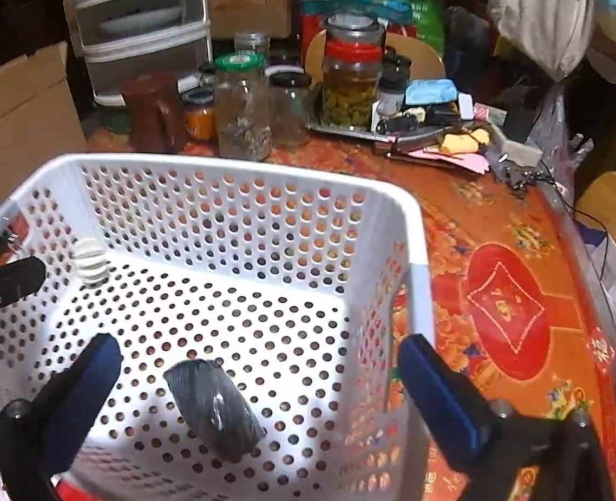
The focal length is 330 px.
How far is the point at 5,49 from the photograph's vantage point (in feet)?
1.616

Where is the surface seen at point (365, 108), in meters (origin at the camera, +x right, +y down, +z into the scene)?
(0.094, -0.217, 0.478)

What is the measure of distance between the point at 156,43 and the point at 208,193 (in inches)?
13.96

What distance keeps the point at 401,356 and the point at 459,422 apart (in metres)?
0.041

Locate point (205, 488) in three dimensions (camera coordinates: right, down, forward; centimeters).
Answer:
(-6.1, 16.0, 17.3)

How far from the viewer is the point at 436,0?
0.716 metres

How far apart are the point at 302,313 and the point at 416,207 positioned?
13.2 centimetres

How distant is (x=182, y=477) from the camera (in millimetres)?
176

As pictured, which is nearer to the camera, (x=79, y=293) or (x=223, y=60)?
(x=79, y=293)

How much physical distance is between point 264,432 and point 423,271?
0.152 m

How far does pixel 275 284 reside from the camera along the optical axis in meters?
0.294

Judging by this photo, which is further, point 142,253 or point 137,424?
point 142,253

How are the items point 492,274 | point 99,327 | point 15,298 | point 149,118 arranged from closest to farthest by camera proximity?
point 15,298, point 99,327, point 492,274, point 149,118

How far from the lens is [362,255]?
0.819 feet

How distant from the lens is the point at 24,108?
306 mm

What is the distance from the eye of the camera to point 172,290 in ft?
0.926

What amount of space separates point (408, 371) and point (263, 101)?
378 millimetres

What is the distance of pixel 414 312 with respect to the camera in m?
0.149

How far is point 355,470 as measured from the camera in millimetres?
159

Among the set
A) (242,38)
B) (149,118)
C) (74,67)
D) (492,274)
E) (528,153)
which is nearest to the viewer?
(492,274)

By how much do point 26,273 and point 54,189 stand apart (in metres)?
0.158

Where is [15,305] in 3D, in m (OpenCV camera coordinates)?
(-0.243, 0.050, 0.198)

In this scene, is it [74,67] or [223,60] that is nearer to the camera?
[223,60]
